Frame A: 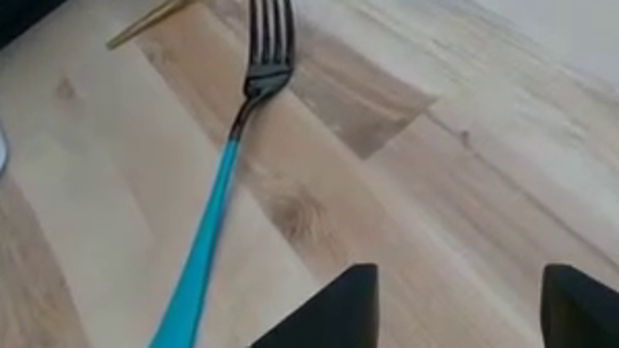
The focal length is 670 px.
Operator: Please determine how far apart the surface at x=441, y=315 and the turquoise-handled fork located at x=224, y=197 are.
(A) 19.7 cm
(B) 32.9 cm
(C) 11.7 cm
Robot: C
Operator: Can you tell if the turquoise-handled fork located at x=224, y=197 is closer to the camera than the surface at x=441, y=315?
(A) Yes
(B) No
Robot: B
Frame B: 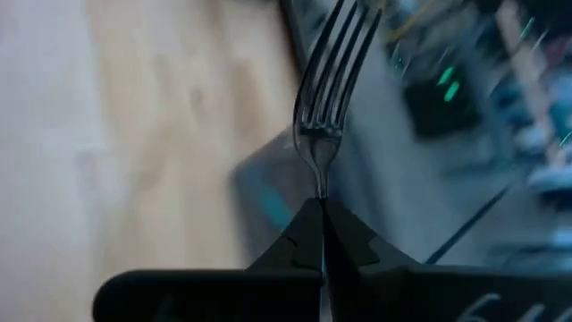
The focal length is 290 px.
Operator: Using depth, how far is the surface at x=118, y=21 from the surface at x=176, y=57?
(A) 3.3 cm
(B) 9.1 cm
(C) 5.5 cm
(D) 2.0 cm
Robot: C
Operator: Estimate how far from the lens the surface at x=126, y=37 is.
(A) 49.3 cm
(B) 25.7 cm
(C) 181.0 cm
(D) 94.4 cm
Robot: B
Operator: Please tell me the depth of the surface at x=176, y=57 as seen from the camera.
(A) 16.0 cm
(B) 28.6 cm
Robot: B
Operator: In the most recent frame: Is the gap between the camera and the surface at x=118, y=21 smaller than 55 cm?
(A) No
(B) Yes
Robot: B
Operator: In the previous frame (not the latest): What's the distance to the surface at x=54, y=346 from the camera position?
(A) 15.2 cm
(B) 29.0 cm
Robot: B
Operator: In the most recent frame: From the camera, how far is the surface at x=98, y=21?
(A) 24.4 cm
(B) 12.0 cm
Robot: A
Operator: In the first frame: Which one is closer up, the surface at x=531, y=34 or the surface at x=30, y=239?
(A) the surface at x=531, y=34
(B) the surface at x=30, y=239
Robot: A
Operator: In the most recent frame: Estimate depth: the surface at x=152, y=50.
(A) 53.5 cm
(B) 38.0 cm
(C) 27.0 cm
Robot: C
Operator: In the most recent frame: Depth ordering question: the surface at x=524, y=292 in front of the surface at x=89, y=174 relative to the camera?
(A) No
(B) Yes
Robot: B
